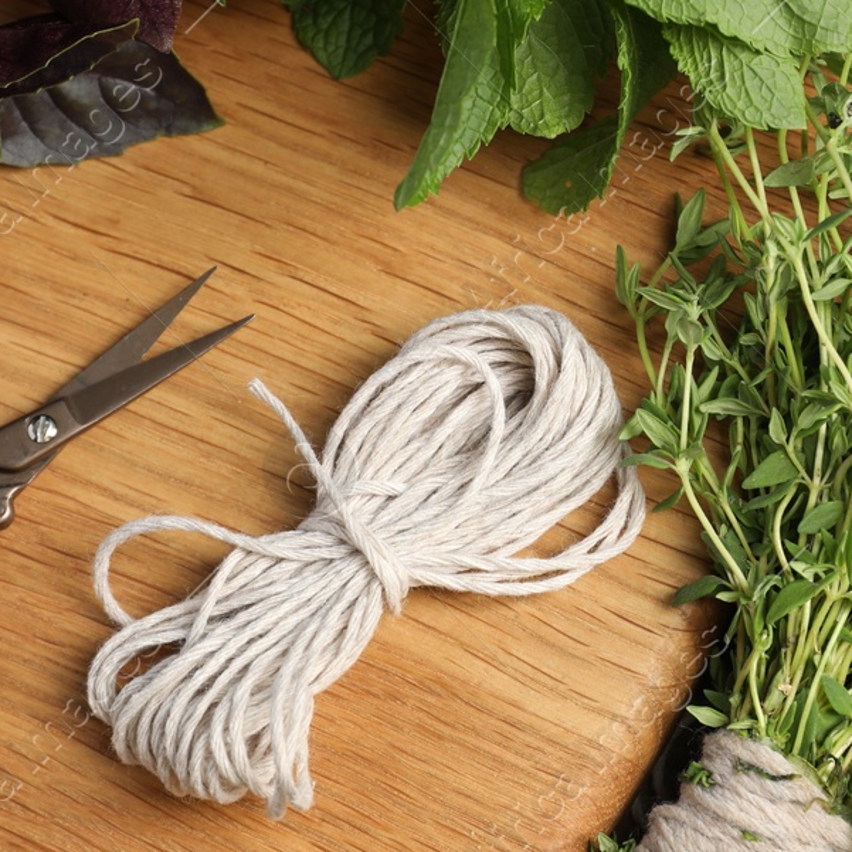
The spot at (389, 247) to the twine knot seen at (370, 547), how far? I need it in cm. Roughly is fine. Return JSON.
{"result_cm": 6}
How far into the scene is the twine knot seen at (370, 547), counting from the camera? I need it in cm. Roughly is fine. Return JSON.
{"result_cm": 32}
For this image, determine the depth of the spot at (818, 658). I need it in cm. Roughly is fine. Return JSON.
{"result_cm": 32}
